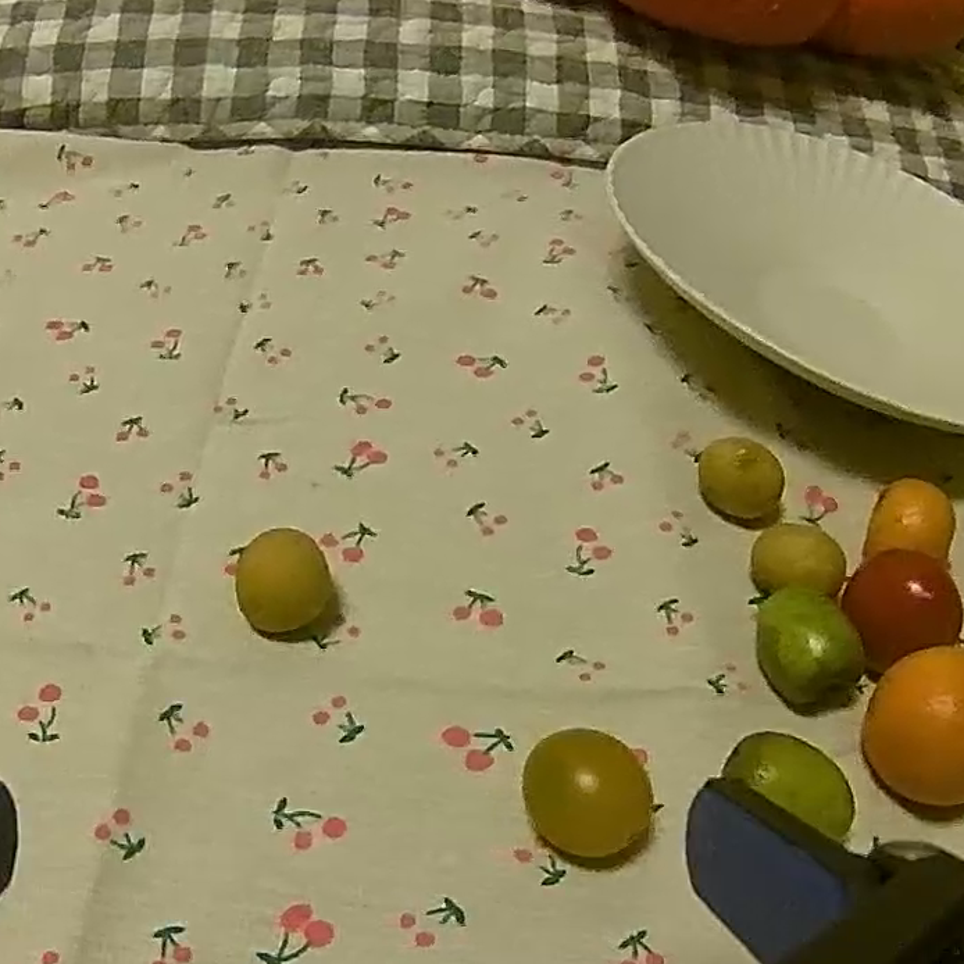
Is the breadth of the yellow-green fruit located at (284, 589) smaller than 1.8 inches? Answer yes or no.
yes
From the plate located at (824, 257), how far is the yellow-green fruit located at (284, 589)? Use inches. Leave out the unit.
11.6
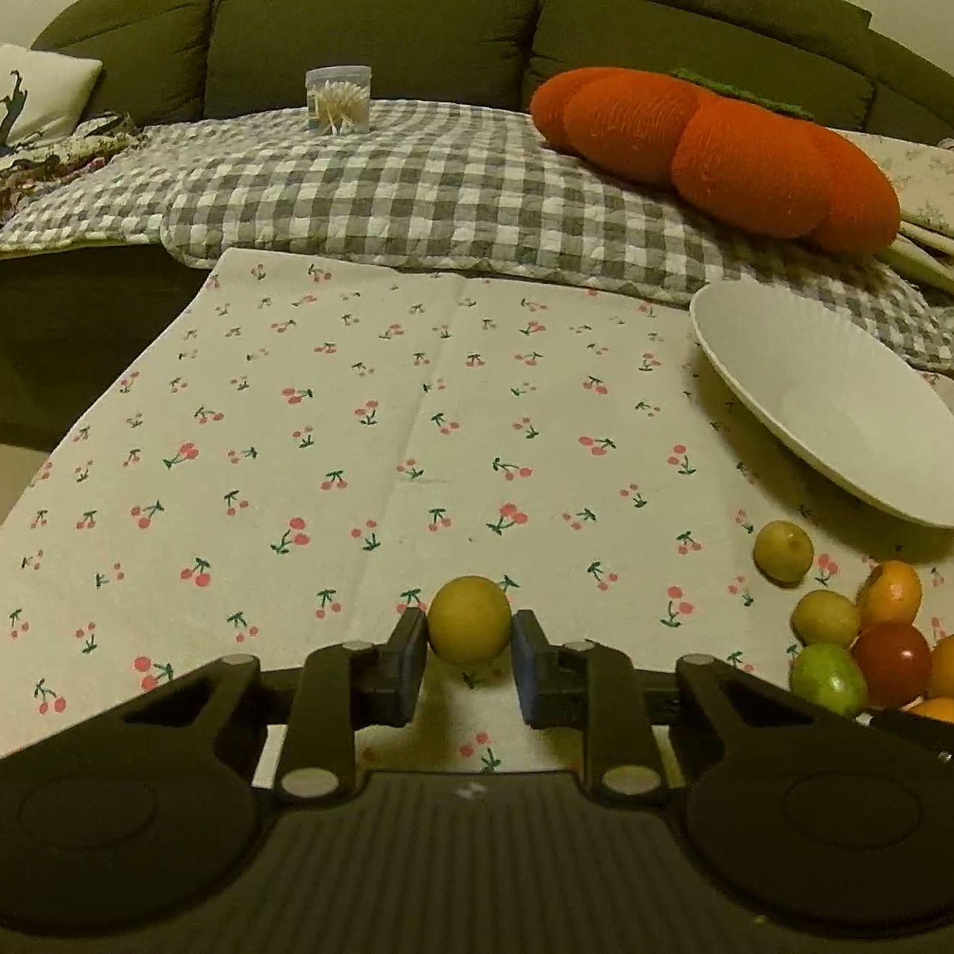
From the plate located at (817, 379), how far is the cherry-print cloth located at (332, 442)? Use inches. Leave out the unit.
11.6
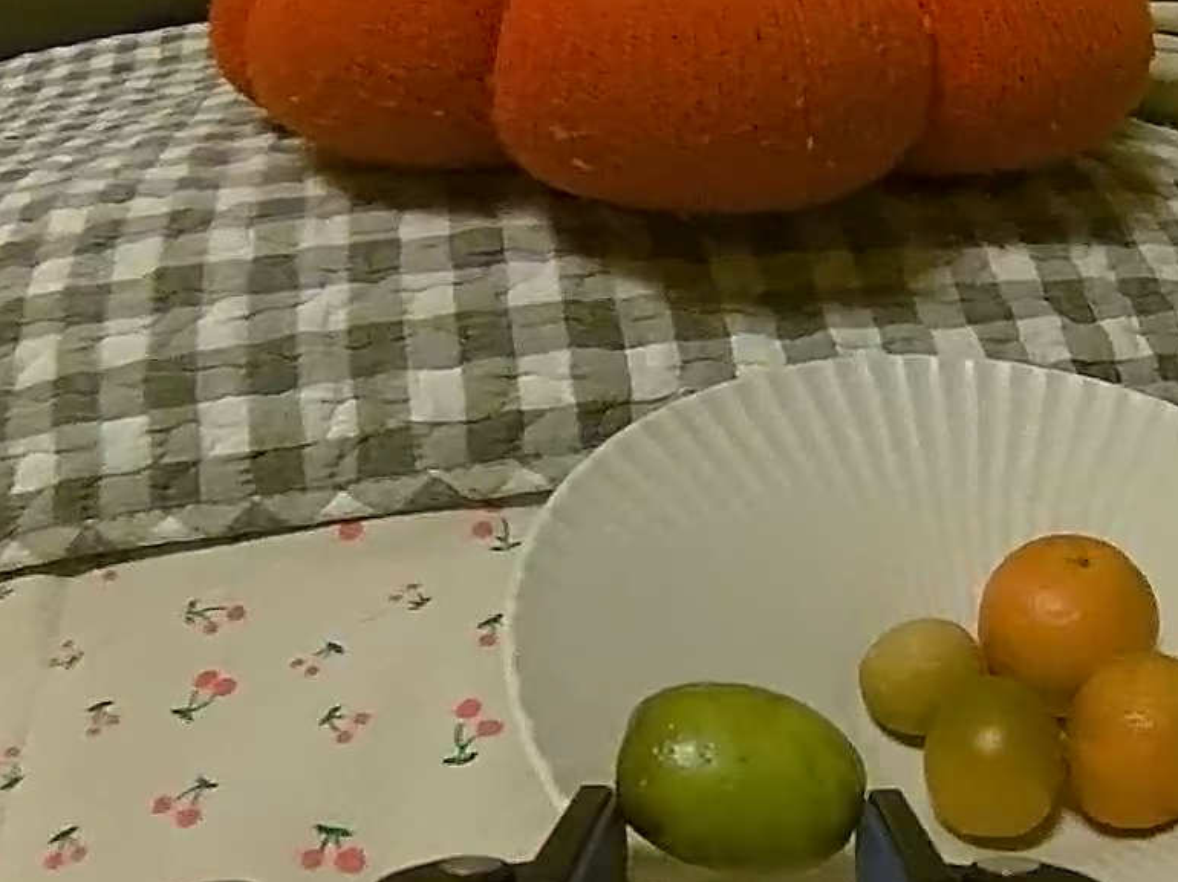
From the grey chequered blanket located at (124, 323), how far is the orange pumpkin-shaped cushion located at (684, 20)? Use inches. Leave out the unit.
7.1
